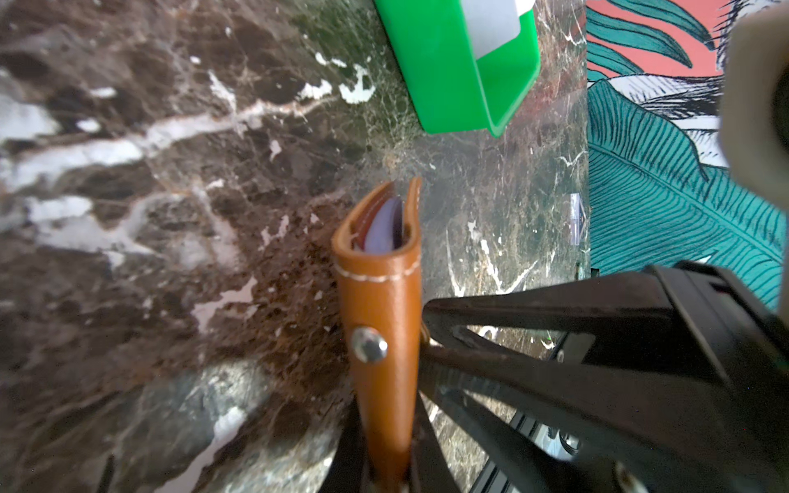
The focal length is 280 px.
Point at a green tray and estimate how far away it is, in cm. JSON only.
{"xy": [467, 93], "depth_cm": 12.2}
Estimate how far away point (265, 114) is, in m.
0.094
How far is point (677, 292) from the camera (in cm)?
8.8
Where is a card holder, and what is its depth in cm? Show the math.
Position in the image: (390, 365)
Edges: (343, 332), (420, 331)
Size in the image = sqrt((420 - 343)^2 + (332 - 331)^2) = 77 px
True size ≈ 1.5 cm
Distance = focal length * true size / size in the image = 280 * 1.5 / 77 = 5.5 cm
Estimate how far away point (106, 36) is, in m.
0.067
